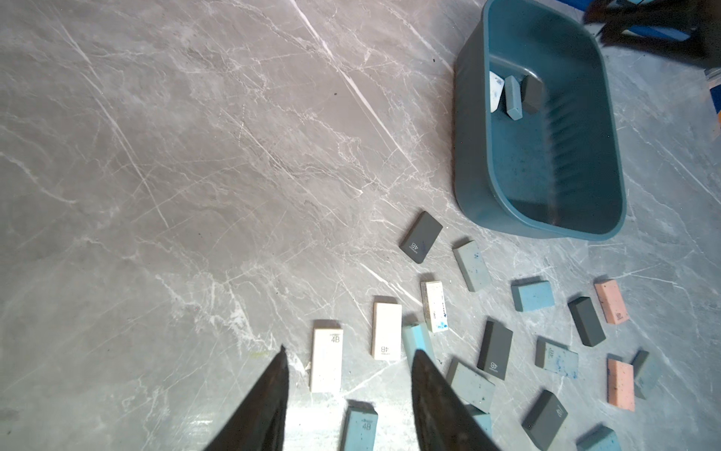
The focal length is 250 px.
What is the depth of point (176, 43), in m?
0.236
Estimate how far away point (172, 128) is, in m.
0.220
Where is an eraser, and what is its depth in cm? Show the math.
Location: (326, 359)
Edges: (312, 359), (341, 361)
Apparent span = sqrt((341 - 312)^2 + (361 - 359)^2) = 29 px
Real span ≈ 2.4 cm
Distance from the camera = focal length * real span / apparent span = 250 * 2.4 / 29 = 20.7 cm
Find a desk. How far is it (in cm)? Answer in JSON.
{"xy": [195, 156], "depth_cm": 22.0}
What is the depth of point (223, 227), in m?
0.214
